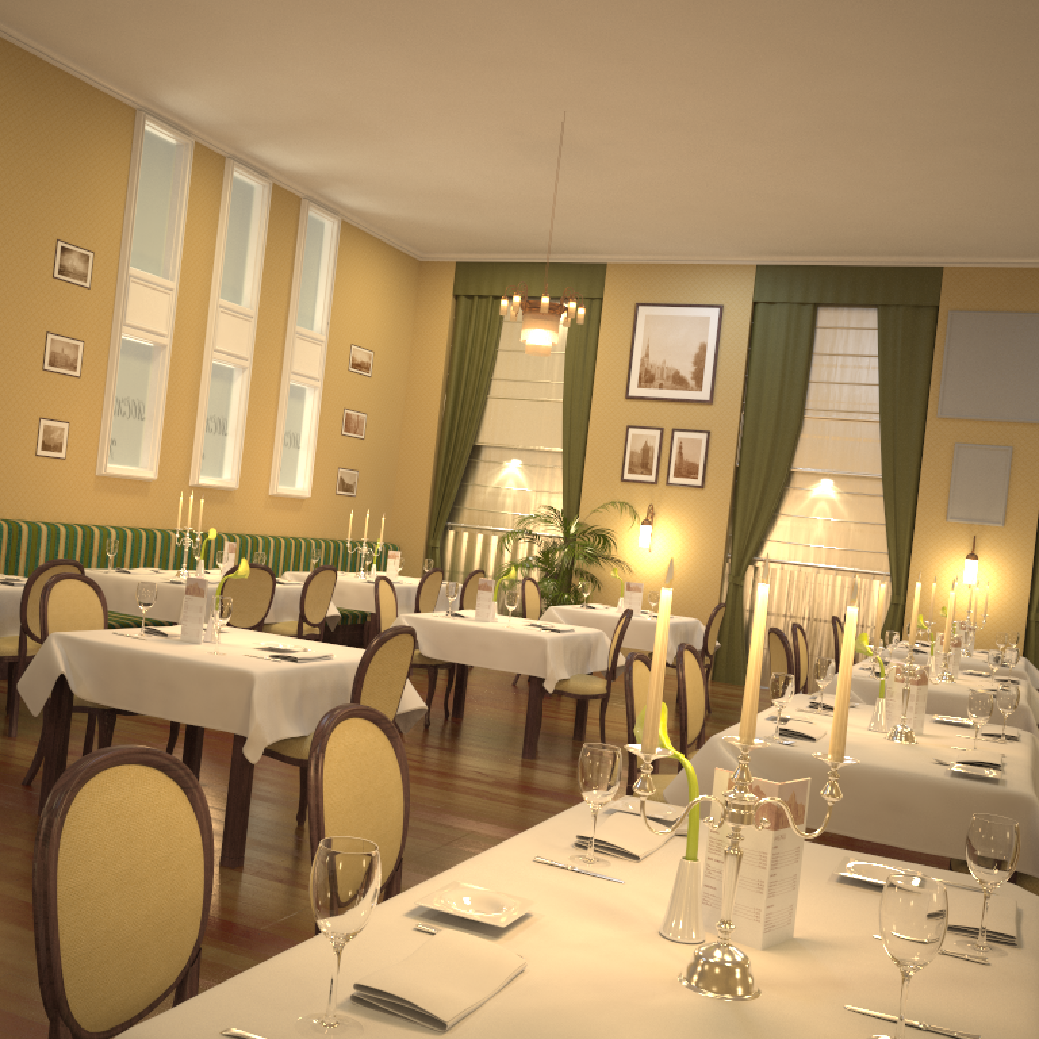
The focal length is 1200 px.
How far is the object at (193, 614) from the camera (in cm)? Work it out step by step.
Endpoints: (197, 576), (190, 643)
True size ≈ 28.6 cm
Size in pixels = √((197 − 190)² + (643 − 576)²) = 67 px
Distance = focal length × true size ÷ size in pixels = 1200 × 28.6 ÷ 67 = 512.2 cm
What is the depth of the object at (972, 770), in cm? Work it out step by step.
Endpoints: (951, 765), (1000, 774)
True size ≈ 16.2 cm
Size in pixels = √((1000 − 951)² + (774 − 765)²) = 50 px
Distance = focal length × true size ÷ size in pixels = 1200 × 16.2 ÷ 50 = 388.8 cm
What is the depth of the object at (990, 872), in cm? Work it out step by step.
Endpoints: (985, 813), (985, 960)
True size ≈ 25.6 cm
Size in pixels = 960 − 813 = 147 px
Distance = focal length × true size ÷ size in pixels = 1200 × 25.6 ÷ 147 = 209.0 cm
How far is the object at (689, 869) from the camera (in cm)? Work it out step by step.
Endpoints: (666, 706), (669, 939)
True size ≈ 39.2 cm
Size in pixels = √((669 − 666)² + (939 − 706)²) = 233 px
Distance = focal length × true size ÷ size in pixels = 1200 × 39.2 ÷ 233 = 201.9 cm
